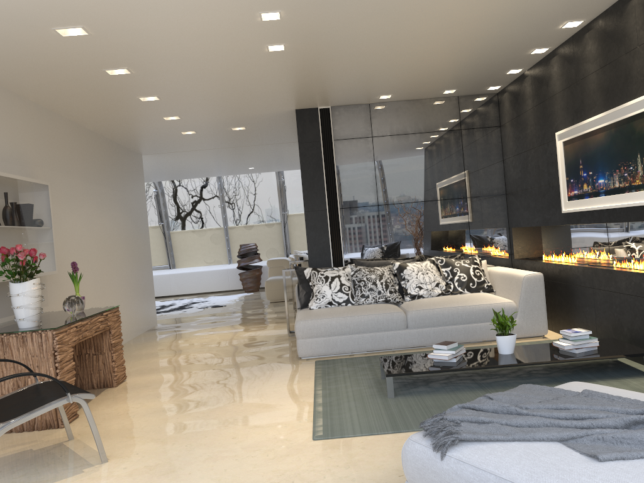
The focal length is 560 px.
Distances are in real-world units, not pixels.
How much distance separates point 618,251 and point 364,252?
2.91 metres

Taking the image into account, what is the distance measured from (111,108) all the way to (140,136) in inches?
66.7

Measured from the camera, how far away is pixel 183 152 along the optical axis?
9.59m

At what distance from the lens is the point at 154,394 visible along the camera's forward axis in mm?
4910

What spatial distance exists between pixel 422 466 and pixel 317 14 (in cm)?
325

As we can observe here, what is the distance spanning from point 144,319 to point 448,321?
16.9 ft

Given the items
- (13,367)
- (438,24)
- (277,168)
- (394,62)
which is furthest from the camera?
(277,168)

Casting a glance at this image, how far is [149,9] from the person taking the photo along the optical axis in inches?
150

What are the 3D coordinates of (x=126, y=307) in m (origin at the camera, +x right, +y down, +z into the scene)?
(-2.82, 0.96, 8.05)

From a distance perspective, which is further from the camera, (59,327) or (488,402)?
(59,327)

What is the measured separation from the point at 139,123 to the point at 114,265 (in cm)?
200

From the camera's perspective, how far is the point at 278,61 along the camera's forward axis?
5138 millimetres

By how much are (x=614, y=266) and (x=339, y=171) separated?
11.1ft

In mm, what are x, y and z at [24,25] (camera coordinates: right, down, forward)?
(-2070, -1502, 3877)

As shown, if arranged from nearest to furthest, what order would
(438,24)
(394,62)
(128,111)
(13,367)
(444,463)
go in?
(444,463) → (13,367) → (438,24) → (394,62) → (128,111)

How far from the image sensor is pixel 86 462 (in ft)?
11.3

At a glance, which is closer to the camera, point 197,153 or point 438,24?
point 438,24

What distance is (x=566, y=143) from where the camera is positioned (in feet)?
17.7

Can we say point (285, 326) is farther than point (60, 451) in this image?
Yes

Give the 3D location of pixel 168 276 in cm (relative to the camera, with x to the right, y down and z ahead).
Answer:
(-402, 92, 1463)

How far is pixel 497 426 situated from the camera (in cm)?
212

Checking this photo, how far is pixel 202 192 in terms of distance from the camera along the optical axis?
14.6m

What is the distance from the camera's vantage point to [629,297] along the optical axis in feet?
15.0
